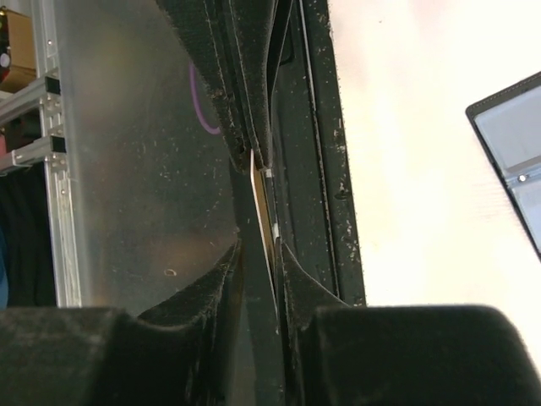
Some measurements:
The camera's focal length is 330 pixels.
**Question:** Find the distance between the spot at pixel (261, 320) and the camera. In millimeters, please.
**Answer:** 427 mm

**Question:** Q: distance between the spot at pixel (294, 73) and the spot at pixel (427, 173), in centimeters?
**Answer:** 19.3 cm

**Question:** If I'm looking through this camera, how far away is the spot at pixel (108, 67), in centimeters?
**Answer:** 57.0 cm

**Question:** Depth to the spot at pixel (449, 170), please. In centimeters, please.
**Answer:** 31.8 cm

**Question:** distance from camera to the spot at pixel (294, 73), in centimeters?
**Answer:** 39.8 cm

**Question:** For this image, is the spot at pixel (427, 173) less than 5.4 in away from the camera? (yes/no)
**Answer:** no

